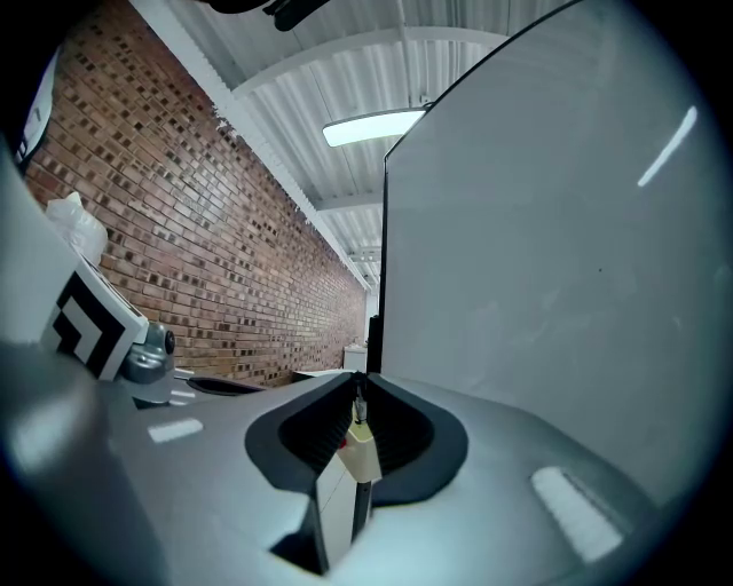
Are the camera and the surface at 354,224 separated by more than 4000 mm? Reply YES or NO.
NO
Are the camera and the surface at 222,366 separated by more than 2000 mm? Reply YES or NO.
NO
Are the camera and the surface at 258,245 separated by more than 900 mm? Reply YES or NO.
YES
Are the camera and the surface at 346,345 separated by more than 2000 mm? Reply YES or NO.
YES
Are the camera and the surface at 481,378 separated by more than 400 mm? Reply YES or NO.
NO
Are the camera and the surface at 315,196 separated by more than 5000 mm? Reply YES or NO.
NO
